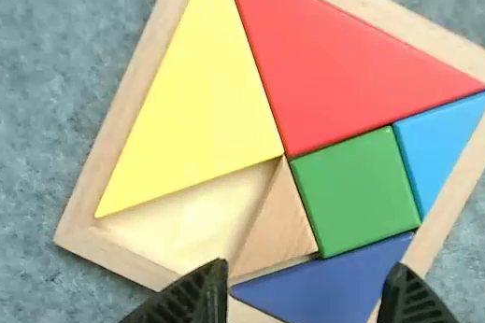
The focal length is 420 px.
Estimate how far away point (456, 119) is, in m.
0.136
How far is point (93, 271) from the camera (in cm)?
15.3
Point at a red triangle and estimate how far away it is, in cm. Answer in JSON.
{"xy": [340, 79], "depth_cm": 13.4}
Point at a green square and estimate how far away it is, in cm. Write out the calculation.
Pixel: (352, 182)
Endpoints: (306, 209), (405, 175)
Apparent size = √((405 − 306)² + (209 − 175)²) = 105 px
True size ≈ 3.4 cm
Depth = focal length × true size ÷ apparent size = 420 × 3.4 ÷ 105 = 13.6 cm
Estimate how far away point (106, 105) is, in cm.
14.5
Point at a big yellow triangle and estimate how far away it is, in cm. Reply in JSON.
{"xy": [203, 127], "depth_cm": 13.7}
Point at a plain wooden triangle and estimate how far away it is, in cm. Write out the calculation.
Pixel: (279, 236)
Endpoints: (256, 218), (317, 246)
Apparent size = √((317 − 256)² + (246 − 218)²) = 67 px
True size ≈ 2.3 cm
Depth = focal length × true size ÷ apparent size = 420 × 2.3 ÷ 67 = 14.4 cm
